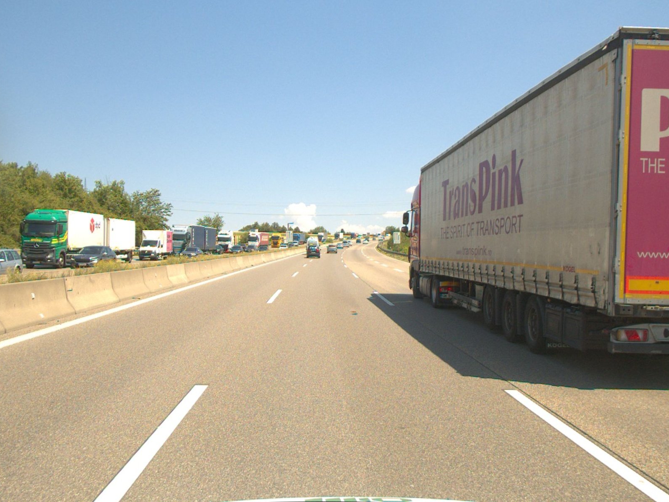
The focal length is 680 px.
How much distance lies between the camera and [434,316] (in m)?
16.2

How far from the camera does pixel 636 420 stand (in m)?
6.51

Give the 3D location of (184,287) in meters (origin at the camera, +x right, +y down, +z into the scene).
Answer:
(-5.66, 1.32, 25.36)

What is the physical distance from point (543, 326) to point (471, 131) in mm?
5464

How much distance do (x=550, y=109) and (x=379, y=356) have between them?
4307 mm

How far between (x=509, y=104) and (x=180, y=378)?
7.52 metres

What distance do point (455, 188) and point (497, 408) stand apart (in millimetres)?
10335

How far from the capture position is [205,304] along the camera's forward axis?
61.0ft

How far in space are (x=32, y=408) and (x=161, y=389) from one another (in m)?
1.34

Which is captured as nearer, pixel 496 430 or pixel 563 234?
pixel 496 430

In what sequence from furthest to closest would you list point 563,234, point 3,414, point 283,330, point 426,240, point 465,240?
point 426,240, point 465,240, point 283,330, point 563,234, point 3,414

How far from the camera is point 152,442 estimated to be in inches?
211

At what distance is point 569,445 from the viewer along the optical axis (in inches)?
217

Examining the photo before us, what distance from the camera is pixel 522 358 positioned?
10.1 metres

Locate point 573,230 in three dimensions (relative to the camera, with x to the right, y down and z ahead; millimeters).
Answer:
(3237, -266, 9226)

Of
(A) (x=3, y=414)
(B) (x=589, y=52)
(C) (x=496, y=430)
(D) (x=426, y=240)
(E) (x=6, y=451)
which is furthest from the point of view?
(D) (x=426, y=240)

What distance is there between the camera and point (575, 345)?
9249 millimetres

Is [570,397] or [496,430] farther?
[570,397]

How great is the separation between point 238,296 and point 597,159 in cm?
1458

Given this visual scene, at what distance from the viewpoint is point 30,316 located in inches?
508

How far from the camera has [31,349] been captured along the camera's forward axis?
997 centimetres

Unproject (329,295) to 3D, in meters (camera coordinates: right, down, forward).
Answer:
(-0.16, 1.44, 22.91)

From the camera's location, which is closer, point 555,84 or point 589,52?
point 589,52
